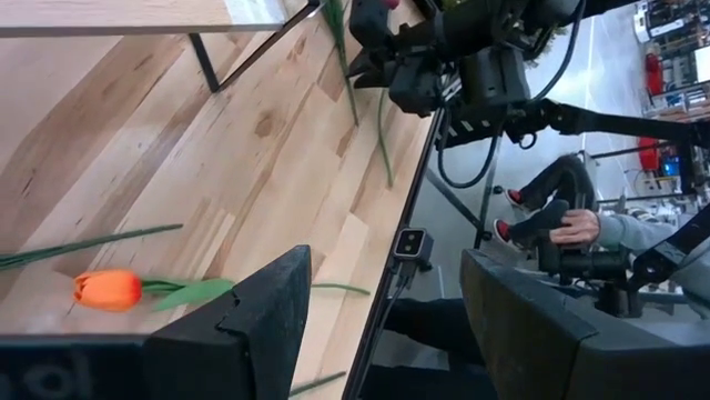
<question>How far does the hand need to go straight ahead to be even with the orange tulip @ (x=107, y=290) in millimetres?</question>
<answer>Approx. 138 mm</answer>
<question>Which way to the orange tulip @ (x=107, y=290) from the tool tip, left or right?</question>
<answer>Left</answer>
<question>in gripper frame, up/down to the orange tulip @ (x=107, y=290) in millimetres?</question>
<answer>Down by 102 mm</answer>
